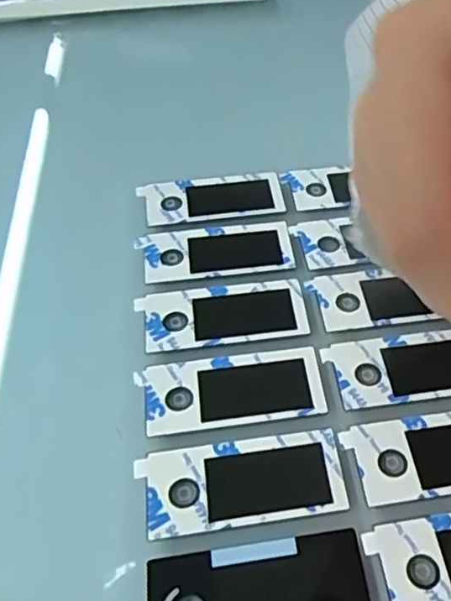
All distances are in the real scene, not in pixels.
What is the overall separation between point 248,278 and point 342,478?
0.288 ft

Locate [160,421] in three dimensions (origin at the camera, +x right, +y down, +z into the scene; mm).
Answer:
(-19, 40, 209)

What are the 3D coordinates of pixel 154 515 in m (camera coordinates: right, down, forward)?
(-0.019, 0.063, 0.190)

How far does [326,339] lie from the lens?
225 mm

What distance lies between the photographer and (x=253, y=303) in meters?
0.240

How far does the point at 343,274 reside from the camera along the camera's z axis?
0.244 meters

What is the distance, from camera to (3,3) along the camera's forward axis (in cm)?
38.8

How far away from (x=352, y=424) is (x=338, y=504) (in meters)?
0.028

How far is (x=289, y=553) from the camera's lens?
0.588 ft

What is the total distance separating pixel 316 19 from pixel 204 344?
328 millimetres

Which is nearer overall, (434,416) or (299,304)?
(434,416)

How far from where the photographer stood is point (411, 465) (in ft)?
0.633

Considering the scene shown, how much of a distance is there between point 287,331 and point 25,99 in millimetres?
1011

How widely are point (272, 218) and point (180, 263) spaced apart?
0.045 meters

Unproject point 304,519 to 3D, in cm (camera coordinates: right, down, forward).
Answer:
(2.5, 6.5, 18.5)

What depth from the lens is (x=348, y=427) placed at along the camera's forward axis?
0.664 ft

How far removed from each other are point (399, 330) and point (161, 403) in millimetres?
89

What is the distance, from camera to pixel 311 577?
0.175m

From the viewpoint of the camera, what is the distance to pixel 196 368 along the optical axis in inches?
8.70
